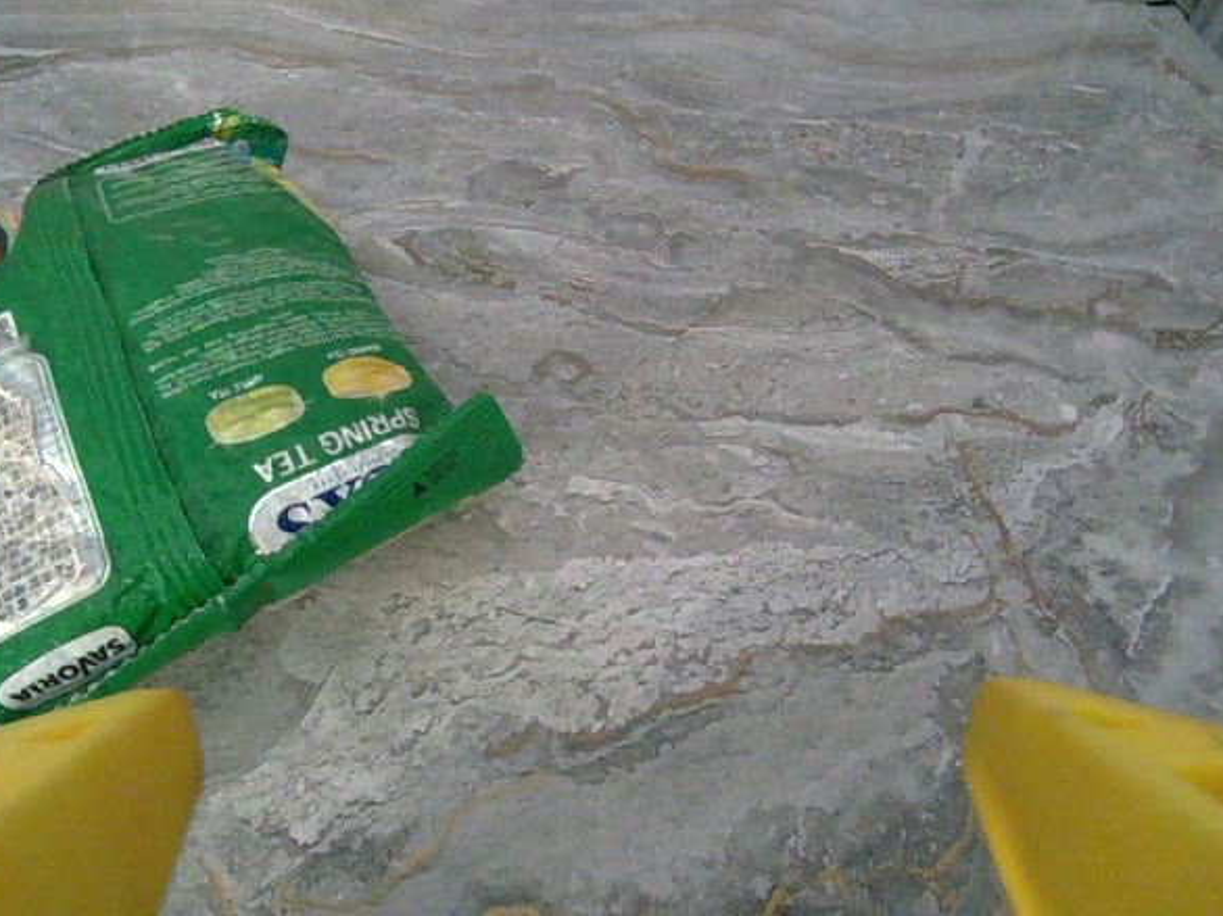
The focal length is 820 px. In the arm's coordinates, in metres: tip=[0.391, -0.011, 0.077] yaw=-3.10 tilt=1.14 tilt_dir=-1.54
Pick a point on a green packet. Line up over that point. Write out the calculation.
Green packet: pixel (170, 414)
Going straight down, the gripper lands at: (583, 847)
Gap right in the picture ≈ -0.079 m
Gap up in the picture ≈ 0.069 m
Picture right, in the arm's axes = (cos(yaw), sin(yaw)) = (cos(-3.10), sin(-3.10)) = (-0.999, -0.042)
Picture up, in the arm's axes = (-sin(yaw), cos(yaw)) = (0.042, -0.999)
Move = gap right × picture right + gap up × picture up = -0.079 × (-0.999, -0.042) + 0.069 × (0.042, -0.999) = (0.082, -0.066) m
Goal = tip + move = (0.391, -0.011) + (0.082, -0.066) = (0.473, -0.077) m
Length of the move = √(0.082² + (-0.066)²) = 0.105 m
Lined up before the move (within 0.02 m)? 0.105 ≥ 0.02, so no
